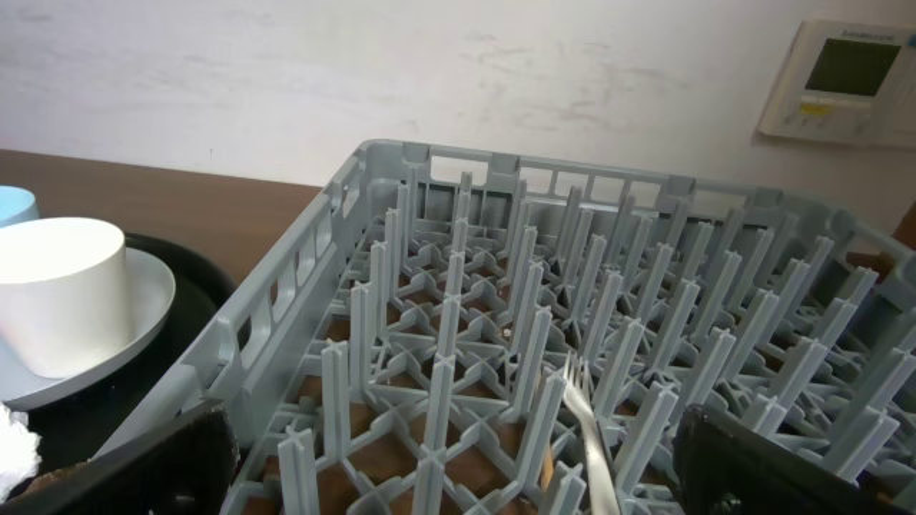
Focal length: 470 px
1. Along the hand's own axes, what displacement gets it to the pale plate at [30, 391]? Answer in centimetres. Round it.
25 left, 12 down and 14 forward
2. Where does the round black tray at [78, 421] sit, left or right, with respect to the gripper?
left
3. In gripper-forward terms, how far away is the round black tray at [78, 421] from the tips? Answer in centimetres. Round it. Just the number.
13
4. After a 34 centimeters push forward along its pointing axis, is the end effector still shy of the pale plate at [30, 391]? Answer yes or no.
no
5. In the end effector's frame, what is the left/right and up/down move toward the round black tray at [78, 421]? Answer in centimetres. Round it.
22 left and 13 down
